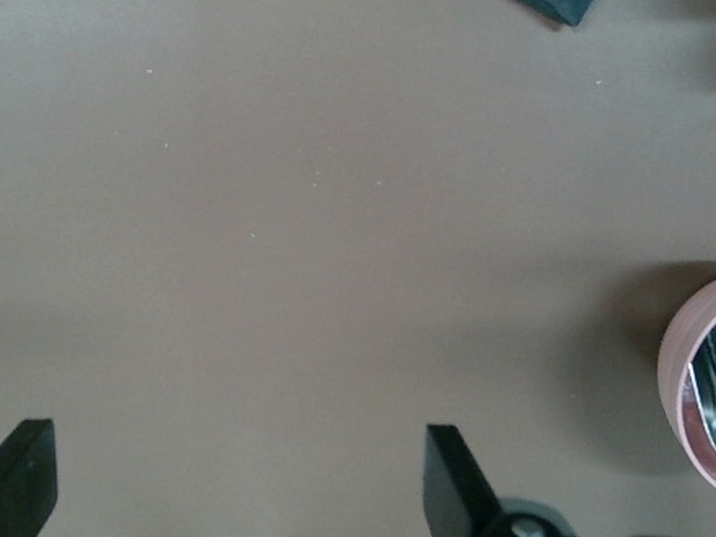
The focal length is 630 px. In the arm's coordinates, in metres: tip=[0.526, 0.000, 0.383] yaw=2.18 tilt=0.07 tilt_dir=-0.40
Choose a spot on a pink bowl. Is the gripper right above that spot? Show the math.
Pink bowl: at (702, 312)
Where the gripper would land: (297, 210)
Gap right in the image ≈ 0.307 m
Gap up in the image ≈ -0.069 m
Image right, in the arm's axes = (cos(yaw), sin(yaw)) = (cos(2.18), sin(2.18)) = (-0.572, 0.820)
Image up, in the arm's axes = (-sin(yaw), cos(yaw)) = (-0.820, -0.572)
Move = gap right × image right + gap up × image up = 0.307 × (-0.572, 0.820) + (-0.069) × (-0.820, -0.572) = (-0.119, 0.291) m
Target = tip + move = (0.526, 0.000) + (-0.119, 0.291) = (0.407, 0.291) m
Length of the move = √((-0.119)² + 0.291²) = 0.314 m
Lined up (within 0.02 m)? 0.314 ≥ 0.02, so no
